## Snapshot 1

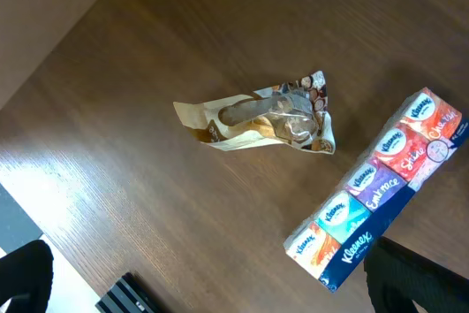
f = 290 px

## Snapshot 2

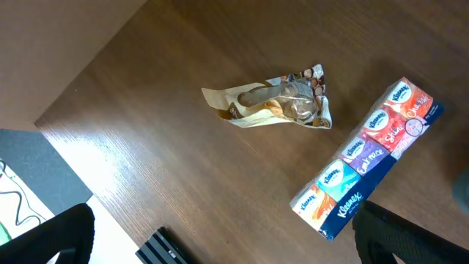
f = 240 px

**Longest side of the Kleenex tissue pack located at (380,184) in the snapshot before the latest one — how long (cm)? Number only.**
26.2

